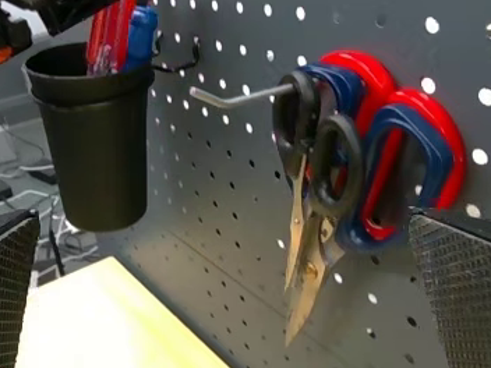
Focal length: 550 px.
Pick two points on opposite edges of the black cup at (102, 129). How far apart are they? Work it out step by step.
Actual size ≈ 12.8 cm
Edges: (84, 43), (123, 227)
Size in pixels = sqrt((123 - 84)^2 + (227 - 43)^2) = 188 px
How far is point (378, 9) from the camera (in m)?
0.215
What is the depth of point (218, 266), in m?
0.419
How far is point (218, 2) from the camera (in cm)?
30.4
